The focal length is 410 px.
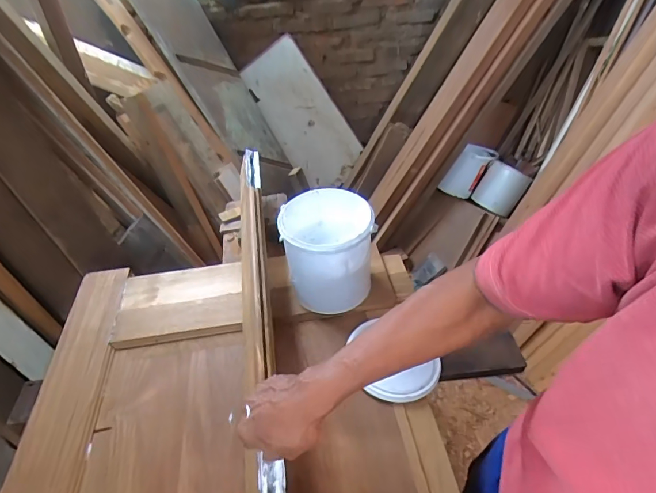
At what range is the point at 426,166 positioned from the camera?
64.91 inches

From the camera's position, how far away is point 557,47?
5.335ft

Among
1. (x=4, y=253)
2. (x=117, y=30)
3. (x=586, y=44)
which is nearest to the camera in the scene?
(x=4, y=253)

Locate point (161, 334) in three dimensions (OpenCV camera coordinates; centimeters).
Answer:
(-33.2, 17.5, 82.5)

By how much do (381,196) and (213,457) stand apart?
1.335m

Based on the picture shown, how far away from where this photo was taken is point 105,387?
76.3cm

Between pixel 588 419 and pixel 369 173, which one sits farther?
pixel 369 173

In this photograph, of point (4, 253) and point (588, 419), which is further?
point (4, 253)

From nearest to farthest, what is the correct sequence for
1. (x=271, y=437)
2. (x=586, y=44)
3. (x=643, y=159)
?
(x=643, y=159) < (x=271, y=437) < (x=586, y=44)

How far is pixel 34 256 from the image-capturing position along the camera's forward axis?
916 mm

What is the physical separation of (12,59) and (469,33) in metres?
1.605

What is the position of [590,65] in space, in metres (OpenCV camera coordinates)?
(1.078, -0.742, 1.704)

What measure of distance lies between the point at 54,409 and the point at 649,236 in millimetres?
857

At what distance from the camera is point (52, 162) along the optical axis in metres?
0.946

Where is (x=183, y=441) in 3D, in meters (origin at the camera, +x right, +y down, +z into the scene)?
(-0.235, 0.316, 0.673)

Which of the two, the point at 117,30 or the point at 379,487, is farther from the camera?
the point at 117,30

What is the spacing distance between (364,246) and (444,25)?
1.546 meters

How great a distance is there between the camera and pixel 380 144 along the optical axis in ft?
5.962

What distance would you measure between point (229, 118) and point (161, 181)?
337mm

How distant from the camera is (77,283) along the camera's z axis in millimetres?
991

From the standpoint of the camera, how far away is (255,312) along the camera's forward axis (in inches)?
28.99

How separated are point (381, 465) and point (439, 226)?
122.4cm

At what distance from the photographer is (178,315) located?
2.782ft
